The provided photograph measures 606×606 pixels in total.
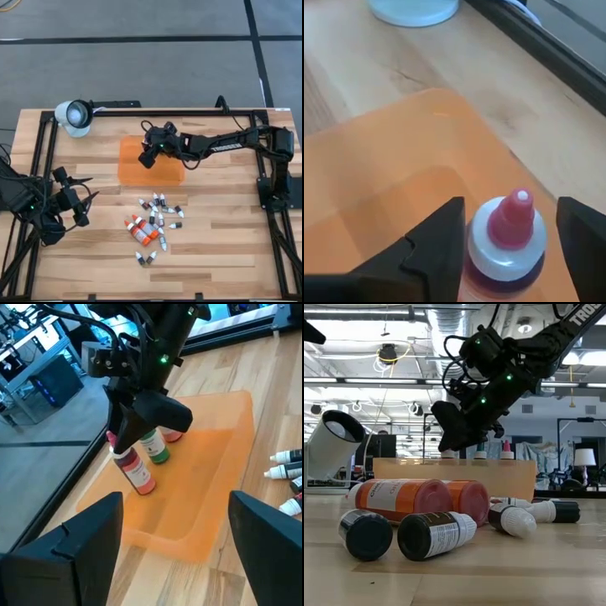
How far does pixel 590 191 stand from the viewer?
0.223 m

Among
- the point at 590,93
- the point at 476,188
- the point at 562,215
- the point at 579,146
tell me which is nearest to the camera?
the point at 562,215

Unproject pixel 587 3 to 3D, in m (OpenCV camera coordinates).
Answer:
(0.883, -0.984, 1.994)

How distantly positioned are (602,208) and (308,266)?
19.9cm

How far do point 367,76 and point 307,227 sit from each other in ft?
0.480

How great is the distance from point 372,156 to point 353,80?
8.9 centimetres

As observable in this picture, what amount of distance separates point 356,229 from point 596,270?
0.553 ft

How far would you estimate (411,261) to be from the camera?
0.207ft

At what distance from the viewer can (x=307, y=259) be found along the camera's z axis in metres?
0.197

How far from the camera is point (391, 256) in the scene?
6.6 cm

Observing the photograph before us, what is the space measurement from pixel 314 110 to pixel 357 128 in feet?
0.146

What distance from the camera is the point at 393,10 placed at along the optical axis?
1.127 feet

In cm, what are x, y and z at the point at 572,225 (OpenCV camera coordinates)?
(3.5, 2.2, 8.8)

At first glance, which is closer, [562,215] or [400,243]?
[400,243]

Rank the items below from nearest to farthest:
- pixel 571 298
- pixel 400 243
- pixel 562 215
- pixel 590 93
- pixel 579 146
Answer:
pixel 400 243 → pixel 562 215 → pixel 571 298 → pixel 579 146 → pixel 590 93

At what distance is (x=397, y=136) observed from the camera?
0.831 feet

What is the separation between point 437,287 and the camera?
6.8 cm

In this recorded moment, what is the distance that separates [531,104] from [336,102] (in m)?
0.170

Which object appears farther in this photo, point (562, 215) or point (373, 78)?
point (373, 78)

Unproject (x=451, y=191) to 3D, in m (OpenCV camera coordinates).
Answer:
(-0.002, 0.030, 0.224)

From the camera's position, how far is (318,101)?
276 millimetres

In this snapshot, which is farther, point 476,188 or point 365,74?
point 365,74

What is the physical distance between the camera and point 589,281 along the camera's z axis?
0.078 meters
